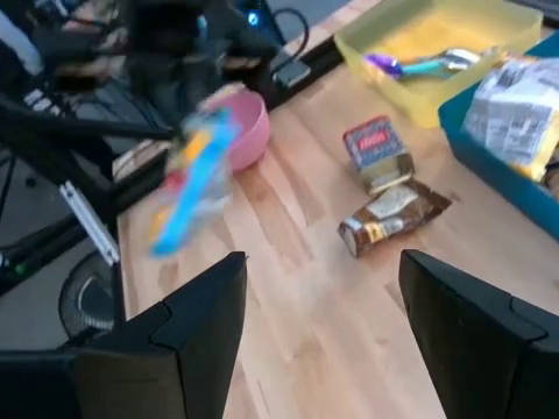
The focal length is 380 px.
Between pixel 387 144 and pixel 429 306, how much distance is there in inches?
15.25

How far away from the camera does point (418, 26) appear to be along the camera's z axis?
0.644m

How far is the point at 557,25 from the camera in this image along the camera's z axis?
50.1cm

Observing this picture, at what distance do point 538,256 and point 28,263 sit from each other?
813mm

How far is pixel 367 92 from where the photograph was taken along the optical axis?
0.605 meters

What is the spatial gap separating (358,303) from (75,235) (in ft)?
1.856

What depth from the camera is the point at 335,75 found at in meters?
0.674

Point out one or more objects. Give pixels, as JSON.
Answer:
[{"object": "pink bowl", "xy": [242, 126]}]

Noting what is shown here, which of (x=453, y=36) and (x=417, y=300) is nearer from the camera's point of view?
(x=417, y=300)

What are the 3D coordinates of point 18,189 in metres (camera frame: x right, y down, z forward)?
(-2.164, -0.169, 3.220)

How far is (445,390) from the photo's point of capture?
0.090 meters

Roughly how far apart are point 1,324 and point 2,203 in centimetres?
139.8

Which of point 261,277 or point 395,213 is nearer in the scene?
point 395,213

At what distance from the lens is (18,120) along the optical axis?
0.557 meters

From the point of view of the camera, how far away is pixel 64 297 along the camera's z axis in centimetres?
119.2

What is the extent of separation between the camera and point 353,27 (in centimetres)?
64.2

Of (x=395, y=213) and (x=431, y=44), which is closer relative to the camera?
(x=395, y=213)

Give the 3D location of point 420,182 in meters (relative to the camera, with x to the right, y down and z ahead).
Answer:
(0.173, -0.033, 0.456)
